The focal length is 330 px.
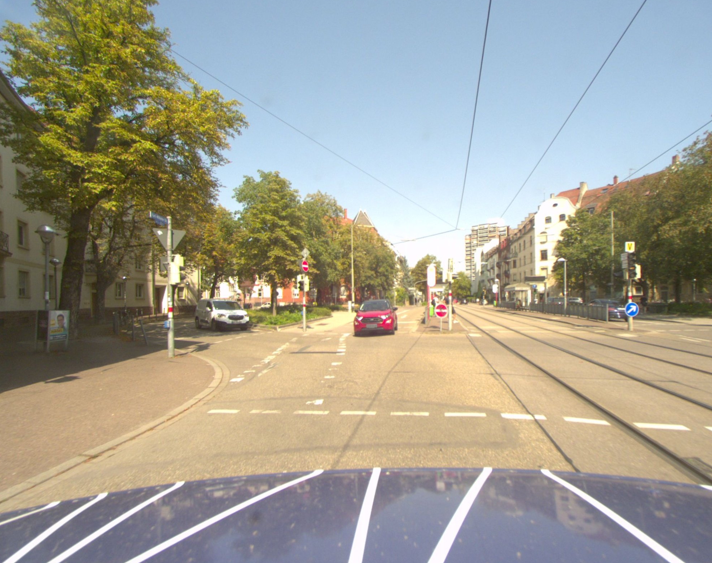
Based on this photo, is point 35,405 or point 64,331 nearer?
point 35,405

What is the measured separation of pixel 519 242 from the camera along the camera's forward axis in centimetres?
7450

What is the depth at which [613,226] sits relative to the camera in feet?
103

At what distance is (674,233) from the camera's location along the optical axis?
698 inches

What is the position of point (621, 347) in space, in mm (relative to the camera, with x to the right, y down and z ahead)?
(8647, 2137, 9957)

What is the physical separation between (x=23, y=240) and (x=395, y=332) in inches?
940

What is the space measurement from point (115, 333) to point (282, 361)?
1359 cm

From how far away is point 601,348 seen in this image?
9740 millimetres

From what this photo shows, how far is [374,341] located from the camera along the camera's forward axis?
42.3ft

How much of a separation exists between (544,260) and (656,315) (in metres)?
39.3

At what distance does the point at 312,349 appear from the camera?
37.5 ft

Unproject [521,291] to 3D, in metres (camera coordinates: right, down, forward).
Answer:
(18.14, 1.12, 34.71)

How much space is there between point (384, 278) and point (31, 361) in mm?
43777

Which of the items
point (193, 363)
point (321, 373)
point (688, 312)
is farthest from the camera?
point (688, 312)

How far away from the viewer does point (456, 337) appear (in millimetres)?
13179

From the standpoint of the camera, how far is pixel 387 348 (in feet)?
35.6

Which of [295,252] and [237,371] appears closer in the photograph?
[237,371]

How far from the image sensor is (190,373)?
836 cm

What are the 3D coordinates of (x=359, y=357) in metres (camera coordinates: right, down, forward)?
(0.14, 2.26, 9.60)

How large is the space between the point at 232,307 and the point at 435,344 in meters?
13.4

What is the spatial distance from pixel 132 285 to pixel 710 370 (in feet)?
138

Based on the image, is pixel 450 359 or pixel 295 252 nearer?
pixel 450 359

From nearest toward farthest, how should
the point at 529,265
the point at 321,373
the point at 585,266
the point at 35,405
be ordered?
the point at 35,405 < the point at 321,373 < the point at 585,266 < the point at 529,265
